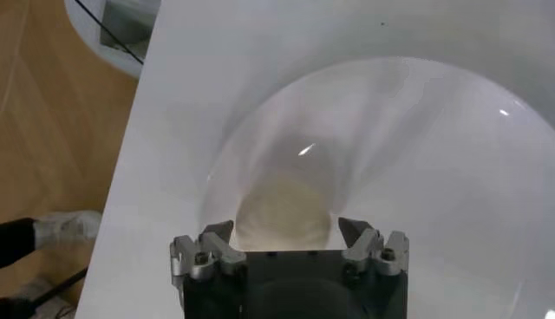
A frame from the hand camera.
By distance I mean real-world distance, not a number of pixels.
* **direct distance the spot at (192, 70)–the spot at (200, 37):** 3.1 cm
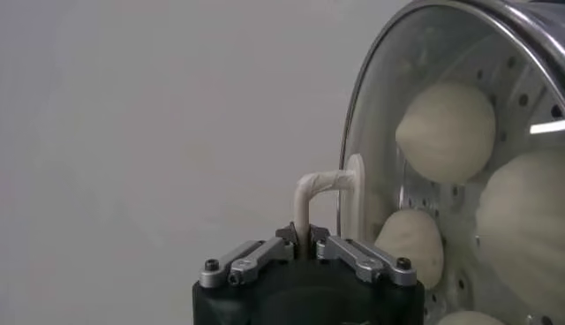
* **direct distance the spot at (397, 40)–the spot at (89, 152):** 44.5 cm
